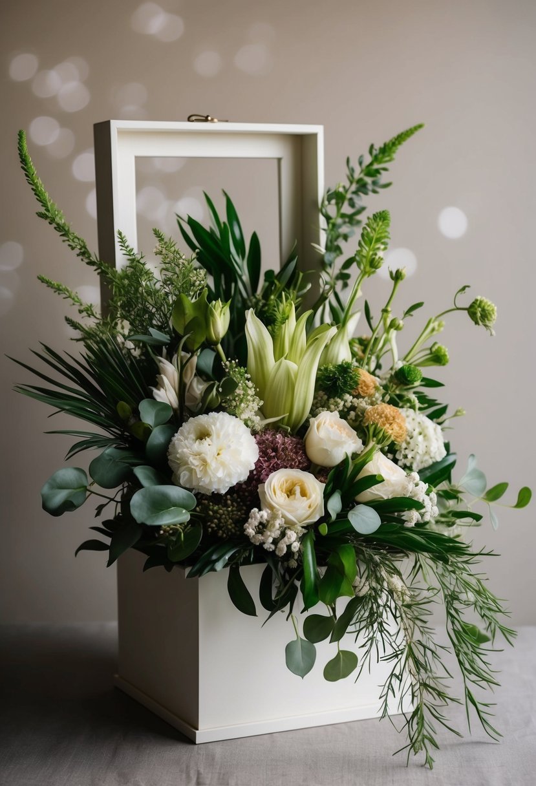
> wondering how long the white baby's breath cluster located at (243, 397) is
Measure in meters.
About 0.066 m.
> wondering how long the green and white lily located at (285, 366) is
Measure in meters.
About 0.113 m.
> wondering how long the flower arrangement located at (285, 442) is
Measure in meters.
About 0.690 m.
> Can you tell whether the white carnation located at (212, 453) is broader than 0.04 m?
Yes.
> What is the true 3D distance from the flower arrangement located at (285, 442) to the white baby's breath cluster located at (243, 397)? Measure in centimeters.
About 5.6 cm.
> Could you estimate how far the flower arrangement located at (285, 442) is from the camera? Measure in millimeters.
About 1137 mm.
